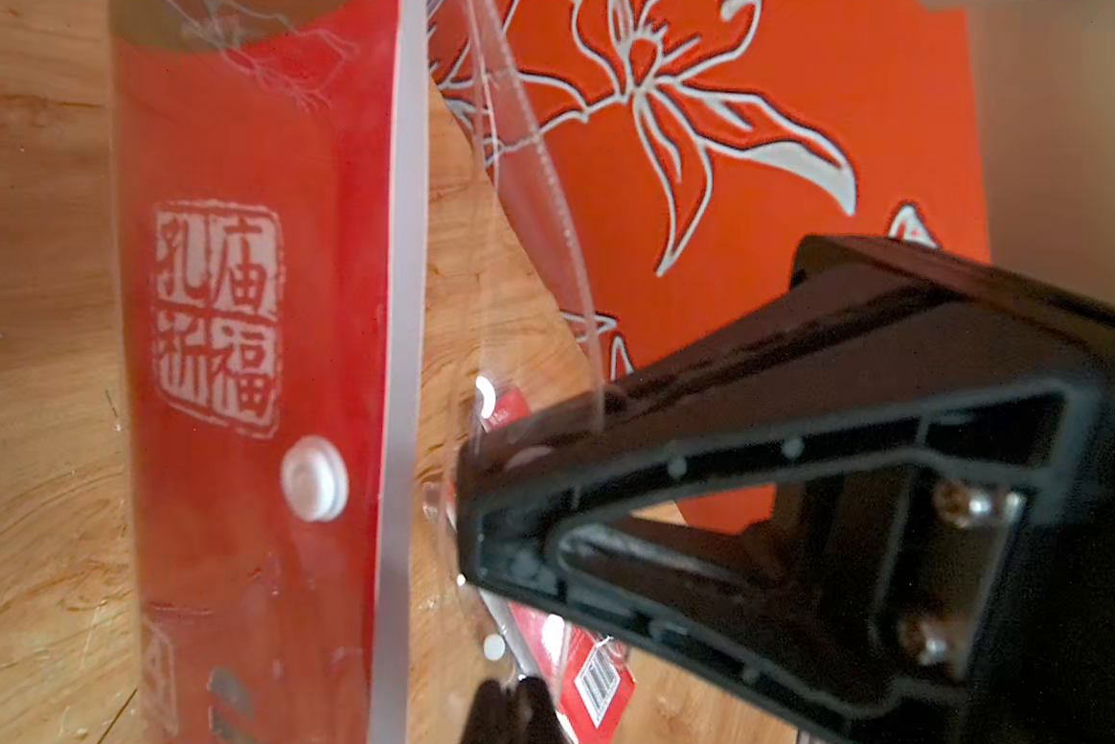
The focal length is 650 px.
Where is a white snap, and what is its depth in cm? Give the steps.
Pixel: (310, 464)
Edge pixels: (310, 435), (318, 521)
Span in the image = √((318 - 310)² + (521 - 435)²) = 86 px
Real span ≈ 1.2 cm
Distance = focal length × real span / span in the image = 650 × 1.2 / 86 = 9.1 cm
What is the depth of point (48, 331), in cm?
25.4
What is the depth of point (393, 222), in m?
0.085
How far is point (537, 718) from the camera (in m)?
0.084
